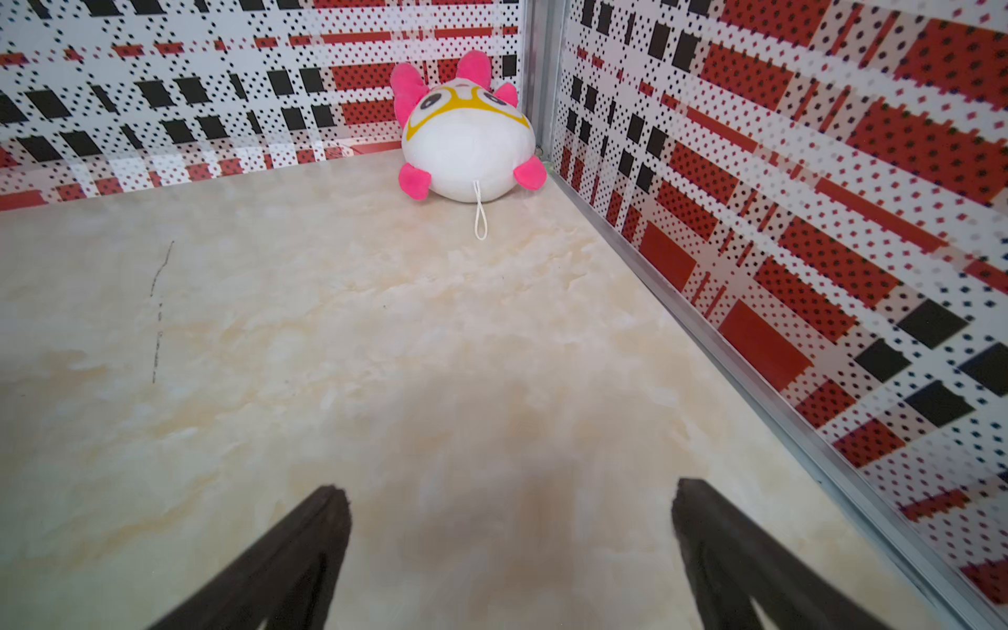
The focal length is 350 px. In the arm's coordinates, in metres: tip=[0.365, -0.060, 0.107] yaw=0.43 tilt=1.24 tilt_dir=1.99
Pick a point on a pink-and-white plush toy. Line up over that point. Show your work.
Pink-and-white plush toy: at (467, 132)
Spot straight below the gripper: (499, 584)
Error right in the image ≈ -0.035 m
Error up in the image ≈ 0.288 m
Image right, in the arm's axes = (cos(yaw), sin(yaw)) = (cos(0.43), sin(0.43)) = (0.909, 0.417)
Image up, in the arm's axes = (-sin(yaw), cos(yaw)) = (-0.417, 0.909)
Move = error right × image right + error up × image up = -0.035 × (0.909, 0.417) + 0.288 × (-0.417, 0.909) = (-0.152, 0.247) m
Goal = tip + move = (0.365, -0.060) + (-0.152, 0.247) = (0.213, 0.187) m
Distance to move = √((-0.152)² + 0.247²) = 0.290 m
Lined up before moving (within 0.02 m)? 0.290 ≥ 0.02, so no
